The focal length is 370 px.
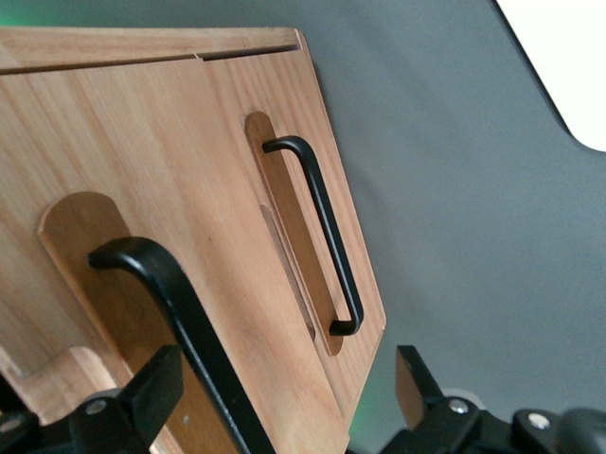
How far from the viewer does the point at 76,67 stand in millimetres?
144

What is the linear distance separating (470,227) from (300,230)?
18.2cm

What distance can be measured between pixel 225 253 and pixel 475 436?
0.15 m

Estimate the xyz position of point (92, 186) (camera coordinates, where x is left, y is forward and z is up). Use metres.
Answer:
(0.081, 0.137, 0.015)

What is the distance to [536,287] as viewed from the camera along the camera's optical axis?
1.166 ft

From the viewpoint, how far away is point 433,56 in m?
0.30

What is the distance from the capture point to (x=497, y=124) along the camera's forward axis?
306 millimetres

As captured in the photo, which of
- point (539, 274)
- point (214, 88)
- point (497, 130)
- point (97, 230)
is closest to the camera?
point (97, 230)

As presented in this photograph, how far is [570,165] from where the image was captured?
297mm

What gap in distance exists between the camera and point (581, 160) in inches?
11.49

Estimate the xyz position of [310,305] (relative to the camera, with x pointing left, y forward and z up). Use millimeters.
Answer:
(-2, 283, -60)

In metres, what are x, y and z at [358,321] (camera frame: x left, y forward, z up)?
(-0.041, 0.290, -0.075)

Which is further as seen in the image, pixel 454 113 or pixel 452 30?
pixel 454 113

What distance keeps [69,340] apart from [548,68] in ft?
1.11

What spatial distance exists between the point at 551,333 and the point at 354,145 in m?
0.28

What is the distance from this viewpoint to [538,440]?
82 mm

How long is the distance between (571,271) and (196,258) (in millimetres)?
338

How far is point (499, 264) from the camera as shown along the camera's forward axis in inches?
14.22

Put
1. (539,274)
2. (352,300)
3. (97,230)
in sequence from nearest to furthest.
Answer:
(97,230) < (352,300) < (539,274)

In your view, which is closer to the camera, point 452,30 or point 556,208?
point 452,30

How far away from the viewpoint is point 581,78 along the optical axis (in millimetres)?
266

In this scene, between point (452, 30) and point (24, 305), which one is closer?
point (24, 305)

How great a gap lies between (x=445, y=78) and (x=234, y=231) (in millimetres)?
227
